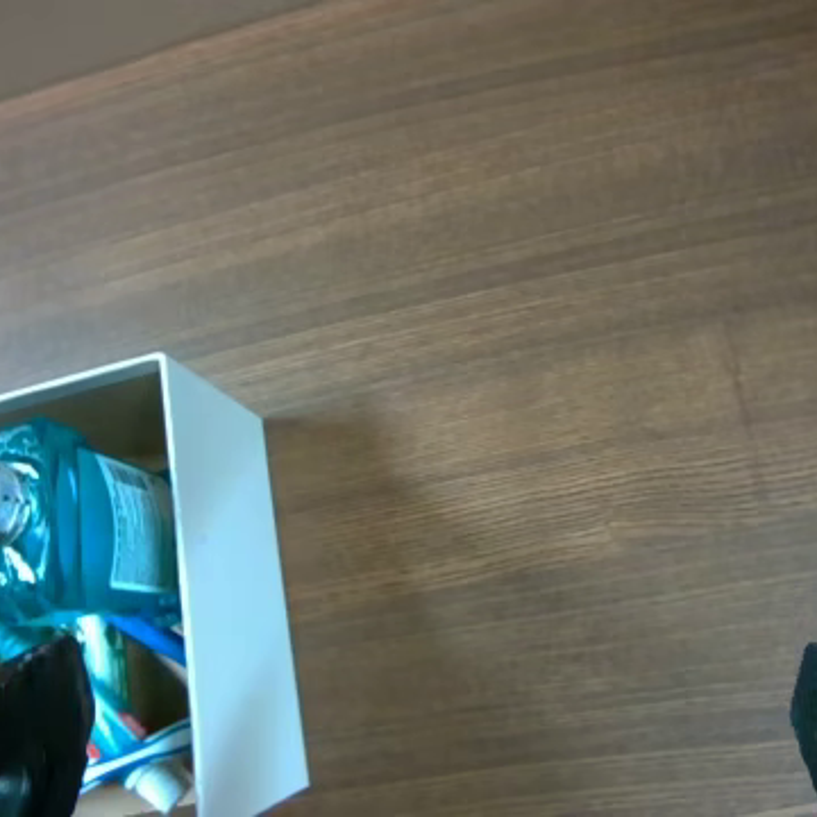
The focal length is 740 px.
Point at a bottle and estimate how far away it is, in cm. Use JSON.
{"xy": [41, 507], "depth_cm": 25.6}
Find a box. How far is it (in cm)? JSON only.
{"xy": [237, 684], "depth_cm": 29.3}
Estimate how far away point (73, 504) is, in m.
0.268
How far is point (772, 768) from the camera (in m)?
0.316
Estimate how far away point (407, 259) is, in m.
0.418
